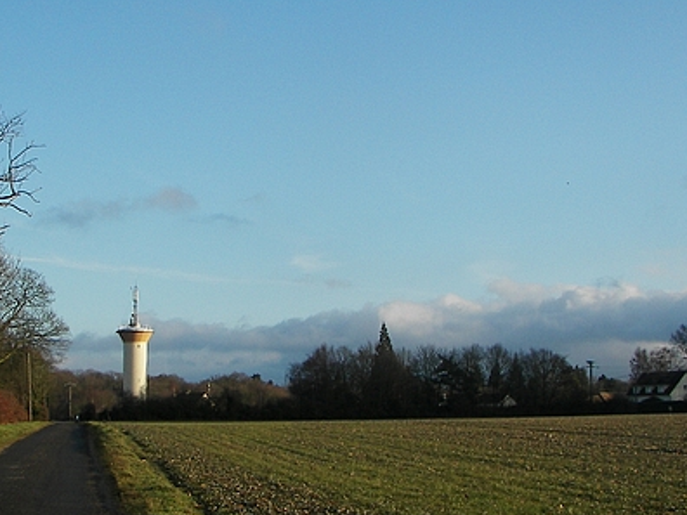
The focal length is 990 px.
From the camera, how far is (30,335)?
2490 inches

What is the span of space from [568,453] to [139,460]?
1244 centimetres

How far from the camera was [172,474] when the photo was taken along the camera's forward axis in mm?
23706

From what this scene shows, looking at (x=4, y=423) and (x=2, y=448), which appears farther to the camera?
(x=4, y=423)

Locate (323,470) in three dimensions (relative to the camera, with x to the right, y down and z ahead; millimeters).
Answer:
(-517, 5199, 24524)

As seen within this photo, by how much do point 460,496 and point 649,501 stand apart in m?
3.18

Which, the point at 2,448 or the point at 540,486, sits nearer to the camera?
the point at 540,486

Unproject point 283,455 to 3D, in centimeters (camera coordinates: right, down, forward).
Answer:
(-190, 617, 3125)

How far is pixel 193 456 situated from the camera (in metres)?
29.9

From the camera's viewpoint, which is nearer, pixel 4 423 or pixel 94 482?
pixel 94 482

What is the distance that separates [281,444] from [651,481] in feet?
63.3

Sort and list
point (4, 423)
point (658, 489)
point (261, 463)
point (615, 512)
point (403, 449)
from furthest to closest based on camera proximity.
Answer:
point (4, 423), point (403, 449), point (261, 463), point (658, 489), point (615, 512)

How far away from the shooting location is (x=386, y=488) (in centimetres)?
2012

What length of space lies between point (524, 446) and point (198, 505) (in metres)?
18.5

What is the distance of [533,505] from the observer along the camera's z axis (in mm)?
16945

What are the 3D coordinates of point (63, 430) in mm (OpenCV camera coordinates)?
(-15560, 9638, 54304)

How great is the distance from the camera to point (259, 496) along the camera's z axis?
719 inches

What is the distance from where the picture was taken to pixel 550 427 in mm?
51991

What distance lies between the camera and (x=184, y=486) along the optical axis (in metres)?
20.8

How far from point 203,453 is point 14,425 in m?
28.9

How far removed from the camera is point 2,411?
63.1 m

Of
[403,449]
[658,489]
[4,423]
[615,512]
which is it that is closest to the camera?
[615,512]

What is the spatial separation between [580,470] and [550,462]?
2899 mm
